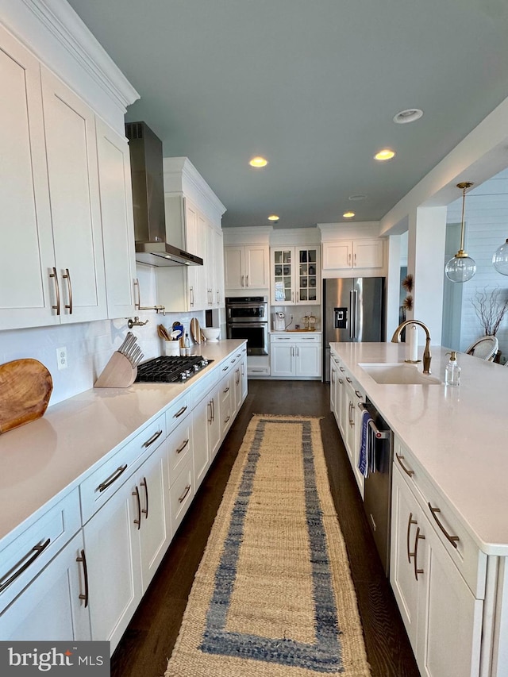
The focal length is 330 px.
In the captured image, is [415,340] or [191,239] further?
[191,239]

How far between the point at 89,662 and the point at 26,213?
1.54m

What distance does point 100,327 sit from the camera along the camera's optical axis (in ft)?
6.98

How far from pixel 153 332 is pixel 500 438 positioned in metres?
2.58

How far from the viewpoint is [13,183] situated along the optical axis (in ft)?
3.85

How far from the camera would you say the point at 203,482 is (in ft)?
8.46

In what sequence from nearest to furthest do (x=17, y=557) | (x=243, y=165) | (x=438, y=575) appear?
(x=17, y=557)
(x=438, y=575)
(x=243, y=165)

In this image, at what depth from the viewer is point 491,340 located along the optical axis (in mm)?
2902

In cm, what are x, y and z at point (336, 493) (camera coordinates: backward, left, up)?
(-240, -60, -113)

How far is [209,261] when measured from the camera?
12.8ft

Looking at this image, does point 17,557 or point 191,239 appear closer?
point 17,557

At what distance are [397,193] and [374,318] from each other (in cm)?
210

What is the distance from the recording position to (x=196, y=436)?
2246 mm

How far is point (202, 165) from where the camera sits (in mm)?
3047

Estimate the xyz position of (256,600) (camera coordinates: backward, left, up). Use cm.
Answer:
(-153, -1, -122)

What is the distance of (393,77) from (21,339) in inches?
95.1

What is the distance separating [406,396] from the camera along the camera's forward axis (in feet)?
5.71

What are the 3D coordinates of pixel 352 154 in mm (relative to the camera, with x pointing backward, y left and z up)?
(-2867, -860, 1603)

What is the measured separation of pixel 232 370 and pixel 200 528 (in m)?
1.78

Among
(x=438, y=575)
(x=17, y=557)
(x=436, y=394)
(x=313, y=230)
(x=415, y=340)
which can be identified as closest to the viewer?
(x=17, y=557)

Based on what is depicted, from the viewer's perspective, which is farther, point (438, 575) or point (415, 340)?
point (415, 340)

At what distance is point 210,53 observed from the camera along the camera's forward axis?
5.52ft

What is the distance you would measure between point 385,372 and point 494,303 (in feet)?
13.8
